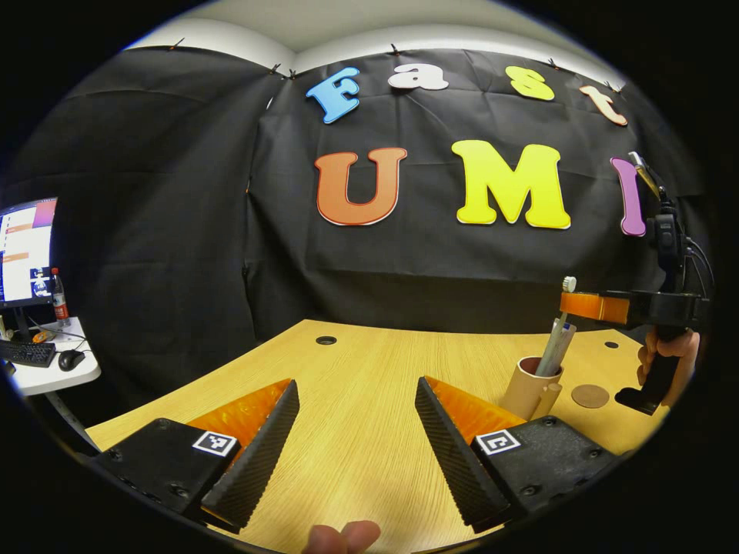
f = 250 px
In camera coordinates, the spot at (246, 345) has a depth of 73.6 cm.
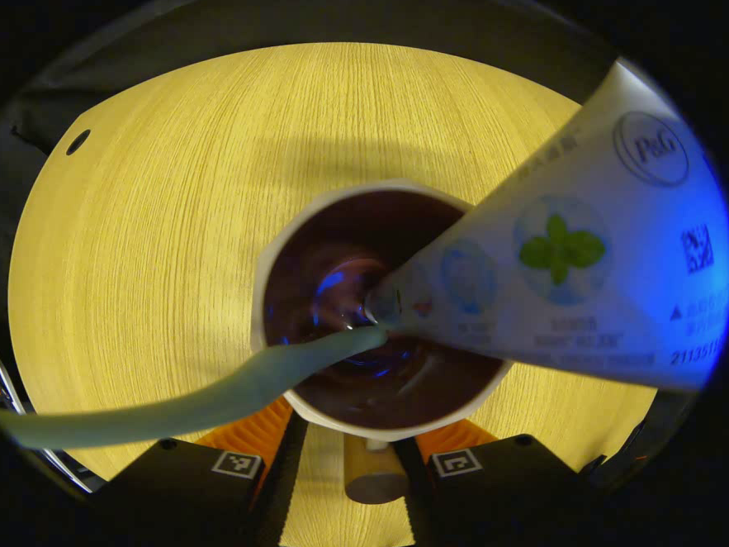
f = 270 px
In camera coordinates, the spot at (529, 413) has a depth of 20.5 cm.
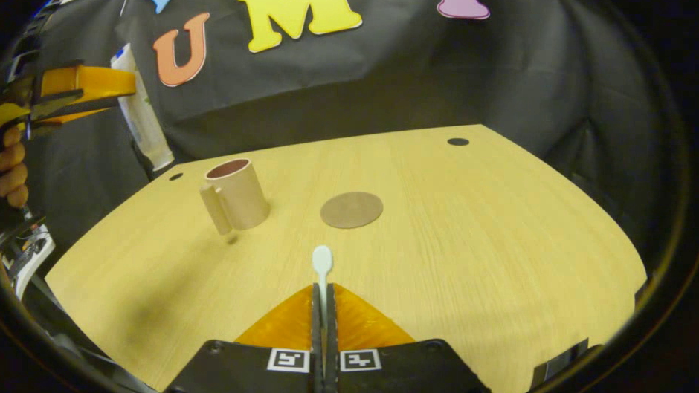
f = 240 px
In camera coordinates, the spot at (485, 137) has a depth of 53.7 cm.
